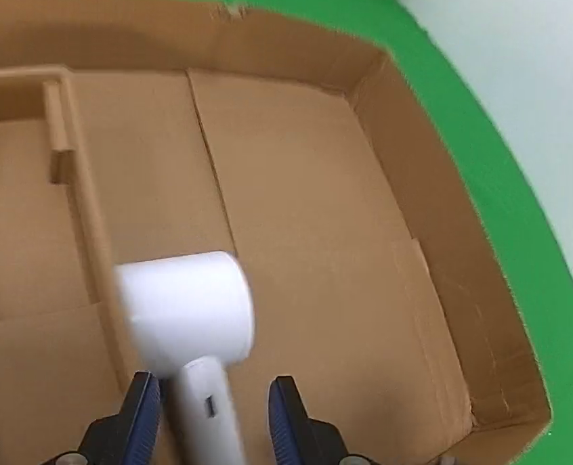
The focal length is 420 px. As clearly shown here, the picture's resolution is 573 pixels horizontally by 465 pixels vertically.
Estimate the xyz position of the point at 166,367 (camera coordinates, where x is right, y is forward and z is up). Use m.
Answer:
(-0.047, 0.157, -0.055)

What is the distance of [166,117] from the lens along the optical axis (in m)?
0.275

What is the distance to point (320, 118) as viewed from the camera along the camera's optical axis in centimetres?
35.4

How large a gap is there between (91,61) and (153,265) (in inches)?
7.26

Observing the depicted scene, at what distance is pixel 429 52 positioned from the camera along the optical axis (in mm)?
684

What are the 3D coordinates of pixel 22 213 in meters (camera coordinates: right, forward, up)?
(-0.118, 0.162, 0.011)

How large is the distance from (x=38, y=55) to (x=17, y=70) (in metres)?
0.085

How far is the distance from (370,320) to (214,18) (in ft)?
0.777

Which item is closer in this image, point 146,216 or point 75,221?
point 75,221

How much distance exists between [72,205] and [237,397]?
0.418ft

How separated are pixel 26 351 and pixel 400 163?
31.0 centimetres

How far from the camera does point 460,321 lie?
0.297 metres

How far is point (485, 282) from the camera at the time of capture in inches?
11.12

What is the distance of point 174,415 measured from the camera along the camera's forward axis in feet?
0.509

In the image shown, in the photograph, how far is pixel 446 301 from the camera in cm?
30.9

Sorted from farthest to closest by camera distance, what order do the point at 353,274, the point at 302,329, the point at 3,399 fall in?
the point at 353,274 > the point at 302,329 > the point at 3,399

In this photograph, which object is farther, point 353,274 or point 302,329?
point 353,274

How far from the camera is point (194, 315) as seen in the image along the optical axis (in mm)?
161

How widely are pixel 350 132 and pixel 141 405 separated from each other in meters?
0.318

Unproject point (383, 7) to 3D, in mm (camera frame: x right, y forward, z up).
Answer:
(199, 703, 428)

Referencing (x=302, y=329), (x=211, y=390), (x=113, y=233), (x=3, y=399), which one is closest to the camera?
(x=3, y=399)

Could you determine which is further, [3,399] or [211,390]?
[211,390]

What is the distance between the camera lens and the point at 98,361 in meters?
0.139
